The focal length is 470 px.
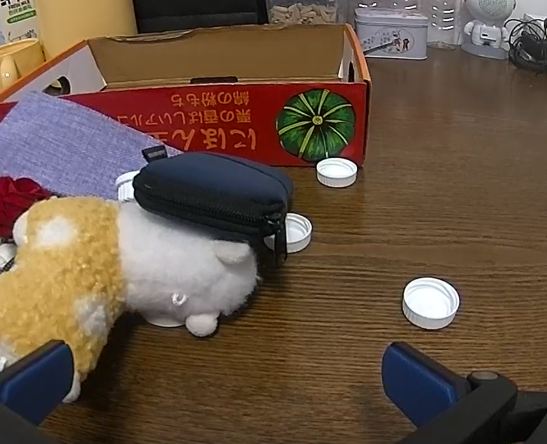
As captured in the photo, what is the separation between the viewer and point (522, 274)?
0.853ft

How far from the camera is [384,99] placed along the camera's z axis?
0.50 m

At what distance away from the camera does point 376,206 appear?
1.063ft

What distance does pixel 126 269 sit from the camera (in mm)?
206

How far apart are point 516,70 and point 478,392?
67.9 cm

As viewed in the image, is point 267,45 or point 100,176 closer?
point 100,176

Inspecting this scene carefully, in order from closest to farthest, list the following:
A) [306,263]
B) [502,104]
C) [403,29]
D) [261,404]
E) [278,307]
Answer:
[261,404], [278,307], [306,263], [502,104], [403,29]

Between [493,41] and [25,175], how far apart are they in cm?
70.5

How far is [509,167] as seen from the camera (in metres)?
0.37

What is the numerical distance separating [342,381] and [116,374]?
4.23 inches

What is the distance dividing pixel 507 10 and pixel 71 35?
0.65 metres

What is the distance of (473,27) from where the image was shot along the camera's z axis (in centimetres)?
67.9

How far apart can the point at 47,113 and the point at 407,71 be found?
0.46 metres

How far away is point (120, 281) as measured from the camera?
204 mm

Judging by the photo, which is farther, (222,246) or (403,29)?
(403,29)

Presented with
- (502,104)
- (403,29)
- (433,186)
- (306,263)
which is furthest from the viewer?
(403,29)

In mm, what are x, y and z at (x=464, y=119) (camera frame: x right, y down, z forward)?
(199, -106, 456)

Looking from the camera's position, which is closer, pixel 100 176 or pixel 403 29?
pixel 100 176

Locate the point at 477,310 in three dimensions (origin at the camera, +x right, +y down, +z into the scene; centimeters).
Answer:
(11.2, 4.7, 23.9)

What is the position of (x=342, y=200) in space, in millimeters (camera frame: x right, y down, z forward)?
(49, -15, 332)

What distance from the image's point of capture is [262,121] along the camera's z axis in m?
0.35

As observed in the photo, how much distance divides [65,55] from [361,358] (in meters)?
0.47

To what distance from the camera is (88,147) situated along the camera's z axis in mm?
322
